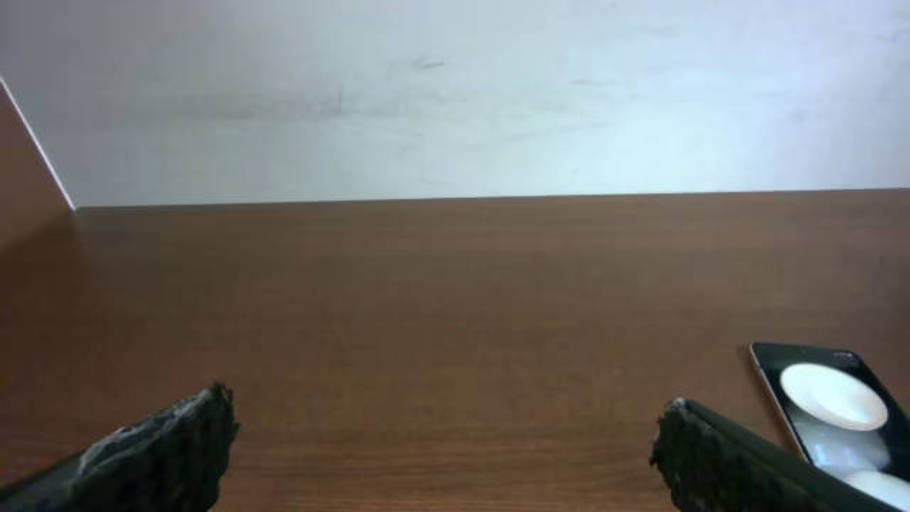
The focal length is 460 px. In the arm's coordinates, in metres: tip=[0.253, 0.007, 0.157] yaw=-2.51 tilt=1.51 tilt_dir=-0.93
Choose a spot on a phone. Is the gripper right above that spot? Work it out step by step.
Phone: at (842, 414)
Spot straight below the gripper: below the image
Gap right in the image ≈ 0.236 m
Gap up in the image ≈ 0.138 m
Image right, in the arm's axes = (cos(yaw), sin(yaw)) = (cos(-2.51), sin(-2.51)) = (-0.807, -0.590)
Image up, in the arm's axes = (-sin(yaw), cos(yaw)) = (0.590, -0.807)
Move = gap right * image right + gap up * image up = 0.236 * (-0.807, -0.590) + 0.138 * (0.590, -0.807) = (-0.109, -0.251) m
Goal = tip + move = (0.253, 0.007) + (-0.109, -0.251) = (0.144, -0.244) m
Distance to move = sqrt((-0.109)^2 + (-0.251)^2) = 0.274 m
Lined up (within 0.02 m)? 0.274 >= 0.02, so no
